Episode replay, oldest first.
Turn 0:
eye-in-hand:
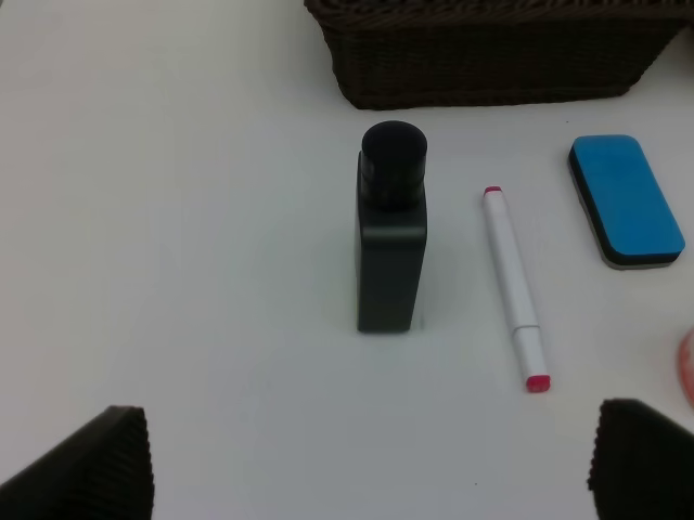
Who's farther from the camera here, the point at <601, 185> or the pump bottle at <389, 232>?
The point at <601, 185> is further away.
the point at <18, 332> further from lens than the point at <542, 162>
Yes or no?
No
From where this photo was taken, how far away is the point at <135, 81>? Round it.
54 centimetres, roughly.
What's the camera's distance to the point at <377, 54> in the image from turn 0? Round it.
Roughly 47 centimetres.
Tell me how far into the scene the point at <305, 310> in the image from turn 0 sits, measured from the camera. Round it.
Its depth is about 42 centimetres.
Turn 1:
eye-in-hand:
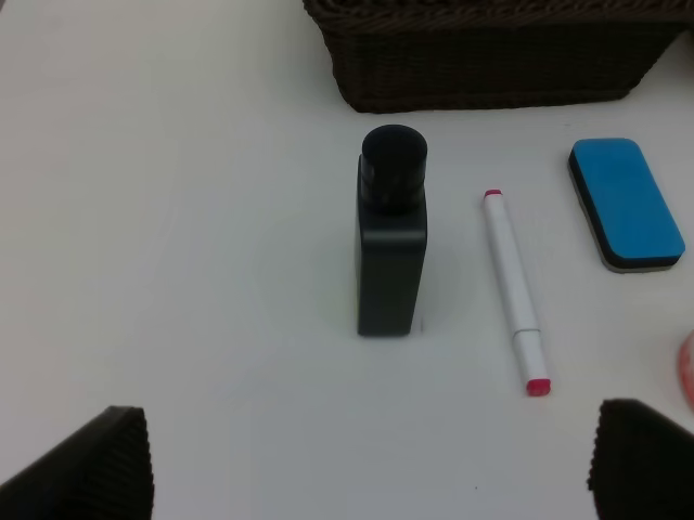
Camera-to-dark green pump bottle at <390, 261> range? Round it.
34 centimetres or so.
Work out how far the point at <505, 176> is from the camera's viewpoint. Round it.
It's about 50 centimetres away.
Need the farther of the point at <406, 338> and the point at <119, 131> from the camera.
The more distant is the point at <119, 131>.
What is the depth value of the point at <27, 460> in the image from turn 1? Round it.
The camera is 36 centimetres from the point at <27, 460> in the image from turn 1.
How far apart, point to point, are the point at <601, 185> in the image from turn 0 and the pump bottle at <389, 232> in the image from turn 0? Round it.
The distance is about 21 centimetres.
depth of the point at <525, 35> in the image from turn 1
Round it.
I'd say 46 centimetres.
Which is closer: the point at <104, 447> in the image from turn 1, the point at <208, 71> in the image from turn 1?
The point at <104, 447> in the image from turn 1 is closer.
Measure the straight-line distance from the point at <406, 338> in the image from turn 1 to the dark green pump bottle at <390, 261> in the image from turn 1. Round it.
approx 9 centimetres
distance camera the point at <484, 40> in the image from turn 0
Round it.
I'd say 47 centimetres.
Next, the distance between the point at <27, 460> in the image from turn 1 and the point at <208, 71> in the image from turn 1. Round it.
Roughly 34 centimetres in a straight line.
